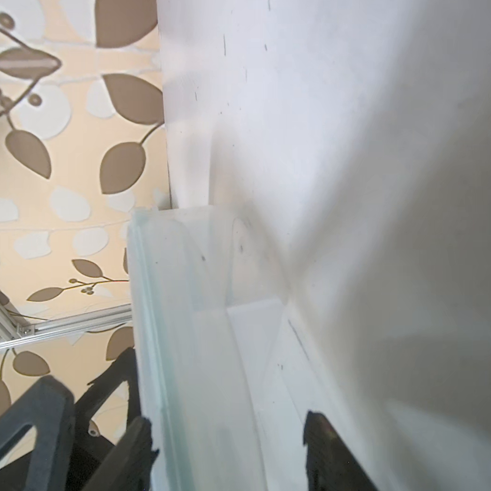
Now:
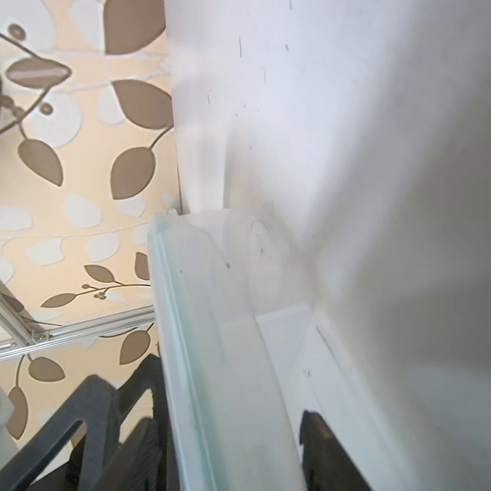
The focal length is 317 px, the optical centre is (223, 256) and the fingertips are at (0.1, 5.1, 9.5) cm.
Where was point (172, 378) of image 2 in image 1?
[144, 371]
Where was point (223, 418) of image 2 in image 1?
[186, 409]
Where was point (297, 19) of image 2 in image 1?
[274, 19]
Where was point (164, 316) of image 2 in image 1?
[138, 308]
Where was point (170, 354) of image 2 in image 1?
[143, 347]
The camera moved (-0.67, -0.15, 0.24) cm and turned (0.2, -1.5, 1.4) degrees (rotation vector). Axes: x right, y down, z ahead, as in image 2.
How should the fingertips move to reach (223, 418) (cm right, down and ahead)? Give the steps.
Same point in image 1: (186, 409)
Lens distortion: small
Corrected for the turn = (186, 409) rotated by (-0.2, 1.5, -1.4) degrees = (198, 411)
Disparity in x = 198 - 223 = -25 px
Pixels from centre = 198 - 223 = -25 px
Depth = (focal length * move right - pixels from centre * move ahead) / disparity = (317 * (-0.67) - (-25) * 0.24) / (-25) = (-212.39 - (-6)) / (-25) = -206.39 / (-25) = 8.3 cm
Right of the camera ≈ 0.0 cm
Down from the camera ≈ 3.9 cm
Offset = (right, down, depth) - fingertips = (0.0, 3.9, 8.3) - (0.1, 5.1, 9.5) = (-0.1, -1.2, -1.2) cm
Between the fingers? maybe
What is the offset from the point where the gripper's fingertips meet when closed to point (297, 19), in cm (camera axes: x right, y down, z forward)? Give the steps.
Same point in image 1: (274, 19)
Lens distortion: small
Corrected for the turn = (274, 19) rotated by (-0.2, 1.5, -1.4) degrees = (277, 18)
Disparity in x = 277 - 297 = -20 px
Pixels from centre = 277 - 223 = 54 px
Depth = (focal length * move right - pixels from centre * move ahead) / disparity = (317 * (-0.67) - 54 * 0.24) / (-20) = (-212.39 - 12.96) / (-20) = -225.35 / (-20) = 11.3 cm
Right of the camera ≈ 2.6 cm
Down from the camera ≈ -7.9 cm
Offset = (right, down, depth) - fingertips = (2.6, -7.9, 11.3) - (0.1, 5.1, 9.5) = (2.5, -13.0, 1.8) cm
Between the fingers? no
